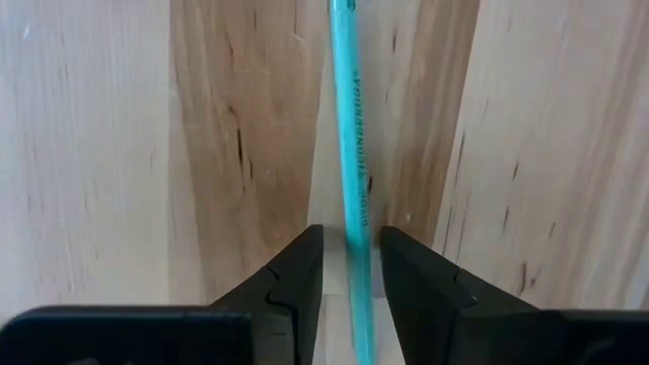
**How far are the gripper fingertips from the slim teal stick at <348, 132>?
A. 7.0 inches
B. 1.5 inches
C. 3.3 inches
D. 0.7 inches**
B

